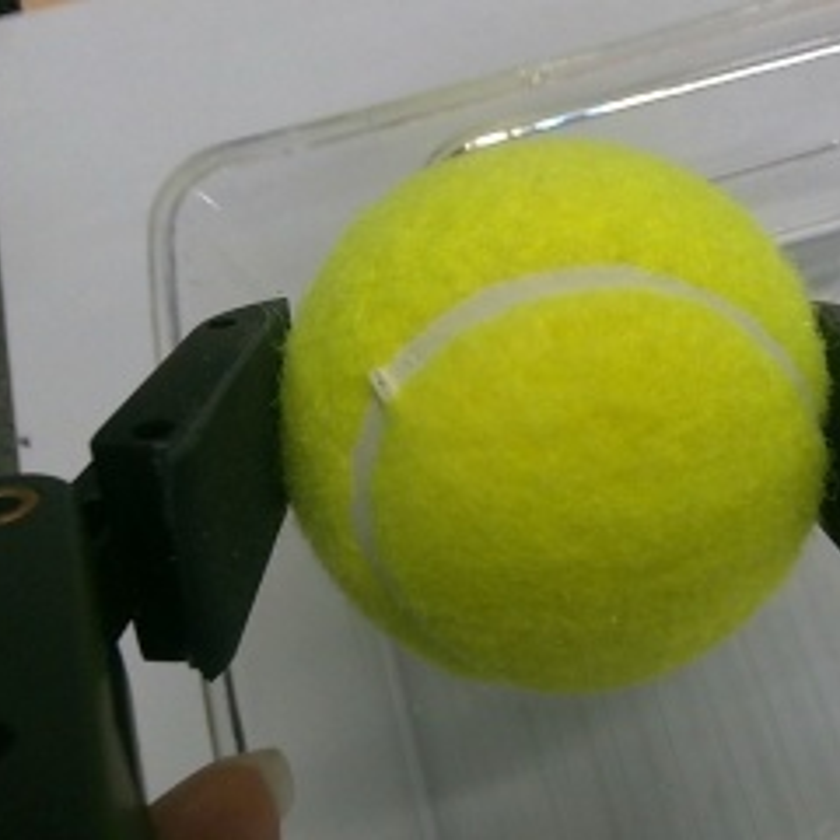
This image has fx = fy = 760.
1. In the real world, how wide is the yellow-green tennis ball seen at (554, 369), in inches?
2.6in
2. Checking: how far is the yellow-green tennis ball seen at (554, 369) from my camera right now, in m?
0.078m
